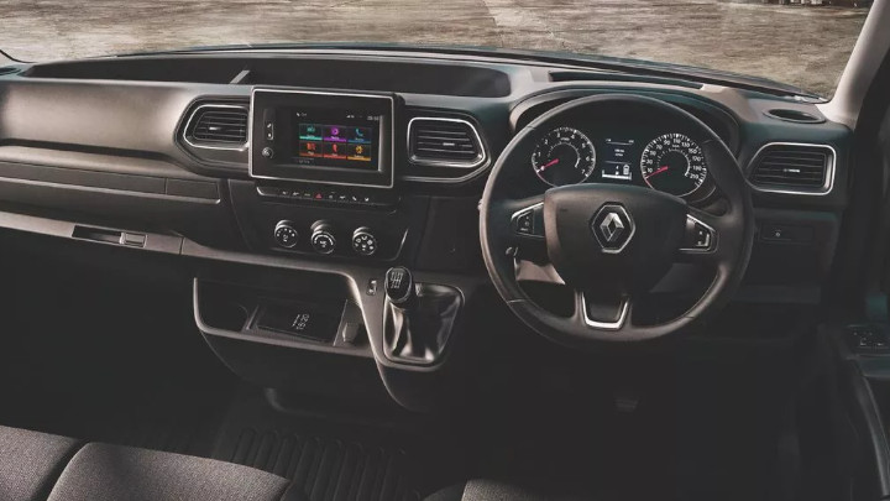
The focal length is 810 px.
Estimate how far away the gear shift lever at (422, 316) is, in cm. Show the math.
Opposite edges: (405, 267), (406, 364)
Physical size ≈ 25.1 cm
Apparent size = sqrt((406 - 405)^2 + (364 - 267)^2) = 97 px
Depth = focal length * physical size / apparent size = 810 * 25.1 / 97 = 209.6 cm
